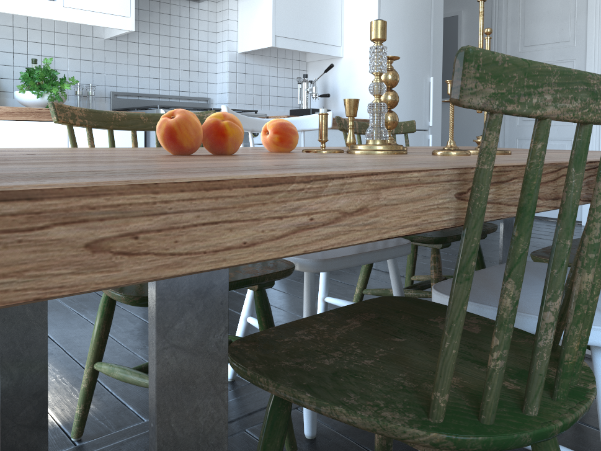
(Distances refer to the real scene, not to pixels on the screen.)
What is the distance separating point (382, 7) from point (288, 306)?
2.19 metres

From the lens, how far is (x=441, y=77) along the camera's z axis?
13.7 ft

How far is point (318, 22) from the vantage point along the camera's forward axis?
360cm

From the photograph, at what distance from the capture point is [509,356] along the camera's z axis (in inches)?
31.1

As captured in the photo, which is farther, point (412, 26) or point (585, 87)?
point (412, 26)

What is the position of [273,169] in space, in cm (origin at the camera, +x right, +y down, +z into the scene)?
(-3, -5, 50)

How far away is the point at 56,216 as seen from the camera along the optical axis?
30 cm

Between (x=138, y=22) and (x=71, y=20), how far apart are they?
2.18 feet

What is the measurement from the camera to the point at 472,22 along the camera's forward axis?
543 centimetres

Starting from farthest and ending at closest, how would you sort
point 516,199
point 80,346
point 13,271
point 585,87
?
point 80,346
point 516,199
point 585,87
point 13,271

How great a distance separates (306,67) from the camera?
4.08 meters

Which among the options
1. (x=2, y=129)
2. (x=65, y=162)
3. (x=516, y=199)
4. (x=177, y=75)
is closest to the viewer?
(x=516, y=199)

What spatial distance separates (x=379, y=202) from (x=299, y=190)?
0.31ft

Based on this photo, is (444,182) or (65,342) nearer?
(444,182)

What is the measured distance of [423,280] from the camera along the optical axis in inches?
85.4

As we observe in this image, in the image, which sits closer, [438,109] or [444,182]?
[444,182]

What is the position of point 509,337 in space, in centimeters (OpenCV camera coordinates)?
(21, 11, 57)

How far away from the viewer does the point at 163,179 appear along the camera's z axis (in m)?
0.35

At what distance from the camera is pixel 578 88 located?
0.51 metres

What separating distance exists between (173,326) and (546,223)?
196 inches

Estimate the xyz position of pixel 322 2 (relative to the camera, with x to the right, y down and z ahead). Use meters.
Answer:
(0.15, -1.53, 3.60)

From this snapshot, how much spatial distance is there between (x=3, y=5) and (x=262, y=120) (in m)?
1.62

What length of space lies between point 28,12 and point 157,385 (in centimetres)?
265
